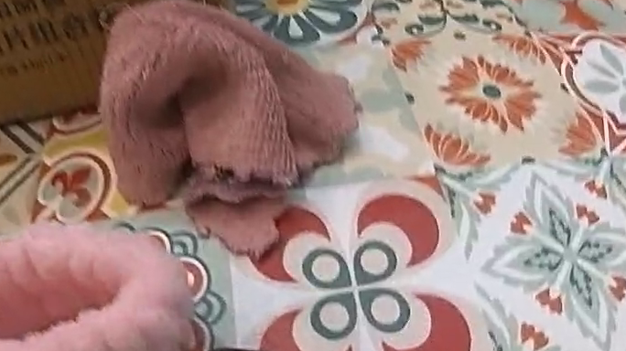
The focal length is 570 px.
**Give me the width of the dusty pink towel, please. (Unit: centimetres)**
8.9

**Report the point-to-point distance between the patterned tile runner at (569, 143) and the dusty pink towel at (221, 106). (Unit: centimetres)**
16.4

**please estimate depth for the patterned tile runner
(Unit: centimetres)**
23.6

